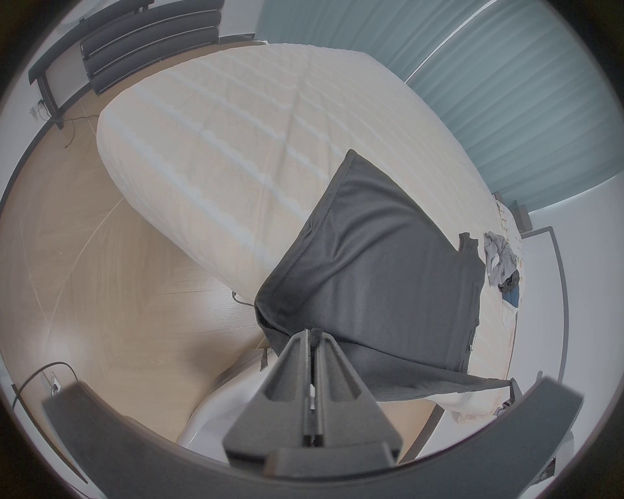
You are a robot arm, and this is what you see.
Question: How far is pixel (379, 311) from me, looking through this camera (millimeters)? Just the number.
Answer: 233

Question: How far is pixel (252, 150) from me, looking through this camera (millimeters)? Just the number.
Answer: 216

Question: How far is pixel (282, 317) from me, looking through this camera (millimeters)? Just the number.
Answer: 190

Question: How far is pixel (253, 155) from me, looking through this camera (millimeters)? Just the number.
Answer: 214

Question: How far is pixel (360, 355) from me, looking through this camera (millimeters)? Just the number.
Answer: 203

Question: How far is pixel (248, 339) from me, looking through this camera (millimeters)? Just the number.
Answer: 519

